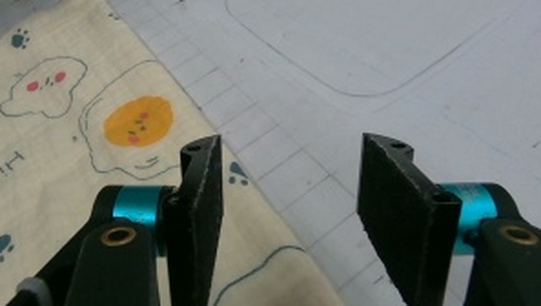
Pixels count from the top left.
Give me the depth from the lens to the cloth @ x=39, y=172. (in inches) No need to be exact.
8 in.
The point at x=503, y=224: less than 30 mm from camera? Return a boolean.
False
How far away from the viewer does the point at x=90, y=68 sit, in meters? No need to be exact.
0.24 m.
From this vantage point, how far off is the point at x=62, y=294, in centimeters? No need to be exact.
6 cm.
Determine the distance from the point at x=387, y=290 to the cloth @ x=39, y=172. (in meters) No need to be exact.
0.18 m.
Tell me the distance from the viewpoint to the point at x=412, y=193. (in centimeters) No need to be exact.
8 cm.
